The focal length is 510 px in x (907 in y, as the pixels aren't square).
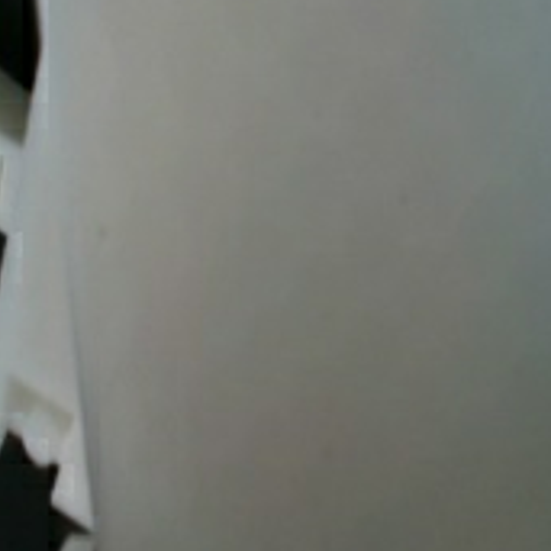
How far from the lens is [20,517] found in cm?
25.8

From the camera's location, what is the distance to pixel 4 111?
0.652 ft

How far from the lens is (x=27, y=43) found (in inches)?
8.04

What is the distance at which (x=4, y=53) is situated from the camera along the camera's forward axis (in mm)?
205

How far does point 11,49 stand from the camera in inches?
8.07

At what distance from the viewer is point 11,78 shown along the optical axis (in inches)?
8.15

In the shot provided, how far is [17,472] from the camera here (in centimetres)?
25.1
